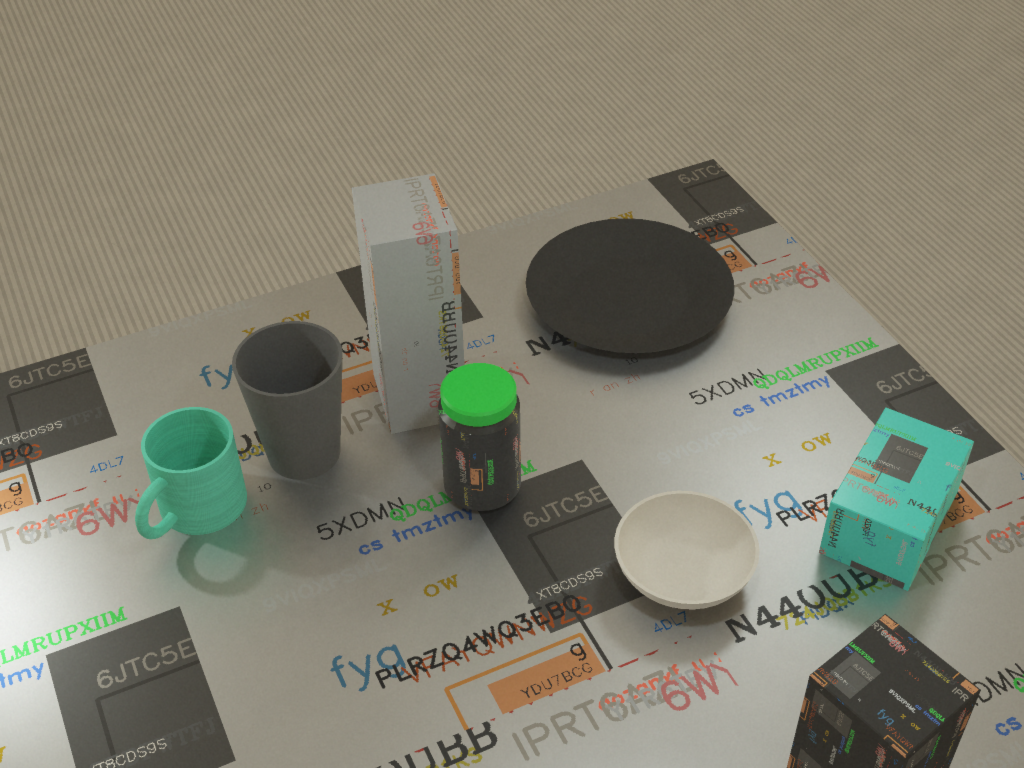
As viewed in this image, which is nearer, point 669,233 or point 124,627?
point 124,627

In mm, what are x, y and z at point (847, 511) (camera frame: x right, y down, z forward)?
(257, 97, 1038)

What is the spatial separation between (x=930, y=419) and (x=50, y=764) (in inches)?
30.24

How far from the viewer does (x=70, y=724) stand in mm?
984

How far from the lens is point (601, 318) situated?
128.5 cm

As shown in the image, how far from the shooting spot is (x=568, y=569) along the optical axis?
107.8cm

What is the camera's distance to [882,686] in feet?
2.541

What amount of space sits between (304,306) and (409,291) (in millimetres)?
258

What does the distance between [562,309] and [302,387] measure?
26.9 centimetres

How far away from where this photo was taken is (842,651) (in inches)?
31.17

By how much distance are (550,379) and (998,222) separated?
6.441ft

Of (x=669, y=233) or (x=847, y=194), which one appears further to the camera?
(x=847, y=194)

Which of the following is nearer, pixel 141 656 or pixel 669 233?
pixel 141 656

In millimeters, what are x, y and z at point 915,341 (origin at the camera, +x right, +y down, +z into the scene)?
(780, -82, 2626)

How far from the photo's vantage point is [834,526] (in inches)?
41.60

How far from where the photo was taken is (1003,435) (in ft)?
8.024

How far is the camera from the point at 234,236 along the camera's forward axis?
2.889 m

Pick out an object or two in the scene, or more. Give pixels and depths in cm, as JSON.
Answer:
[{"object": "box", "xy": [410, 294], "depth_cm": 108.3}, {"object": "jar", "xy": [480, 436], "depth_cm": 105.2}]
